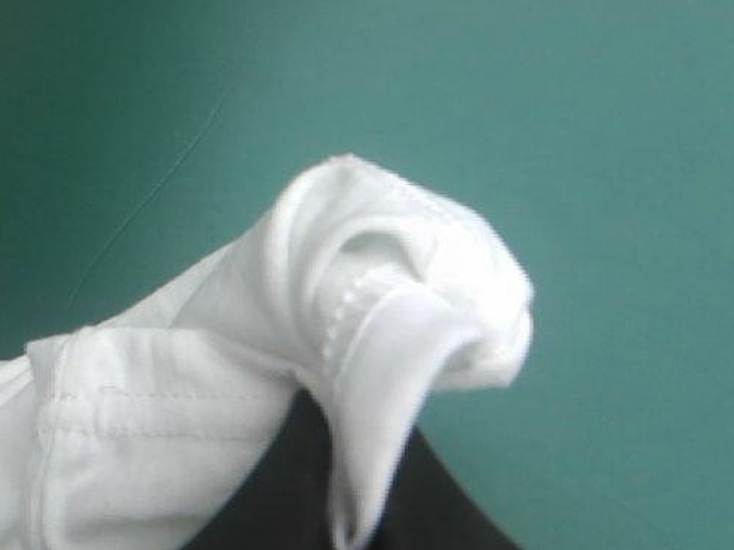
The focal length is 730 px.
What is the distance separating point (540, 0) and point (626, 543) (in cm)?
17.8

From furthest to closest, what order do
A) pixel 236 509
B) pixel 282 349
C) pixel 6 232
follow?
pixel 6 232 → pixel 282 349 → pixel 236 509

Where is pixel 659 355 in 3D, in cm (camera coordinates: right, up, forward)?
(9.2, -2.5, 23.8)

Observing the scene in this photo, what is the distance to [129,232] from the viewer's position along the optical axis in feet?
0.746

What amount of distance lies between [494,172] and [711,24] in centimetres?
9.6

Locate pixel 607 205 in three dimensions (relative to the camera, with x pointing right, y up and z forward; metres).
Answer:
(0.079, 0.023, 0.245)

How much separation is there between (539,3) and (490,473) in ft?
0.520

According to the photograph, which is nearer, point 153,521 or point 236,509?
point 236,509

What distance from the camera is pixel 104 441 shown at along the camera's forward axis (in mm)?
137

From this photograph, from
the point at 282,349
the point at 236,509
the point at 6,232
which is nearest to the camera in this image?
the point at 236,509

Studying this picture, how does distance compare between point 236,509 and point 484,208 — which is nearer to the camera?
point 236,509

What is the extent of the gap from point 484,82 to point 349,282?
151mm

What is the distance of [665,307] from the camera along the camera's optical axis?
0.789ft

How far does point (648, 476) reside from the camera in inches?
9.08

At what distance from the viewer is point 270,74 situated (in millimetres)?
241

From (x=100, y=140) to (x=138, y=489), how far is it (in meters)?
0.135

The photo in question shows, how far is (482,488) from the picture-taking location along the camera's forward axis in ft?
0.738

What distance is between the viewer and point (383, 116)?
24.2cm

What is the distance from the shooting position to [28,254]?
223 mm

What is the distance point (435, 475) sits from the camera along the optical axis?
9.3 cm

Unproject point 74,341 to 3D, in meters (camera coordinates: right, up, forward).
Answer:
(-0.058, -0.013, 0.144)

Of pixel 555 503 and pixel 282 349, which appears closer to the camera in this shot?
pixel 282 349
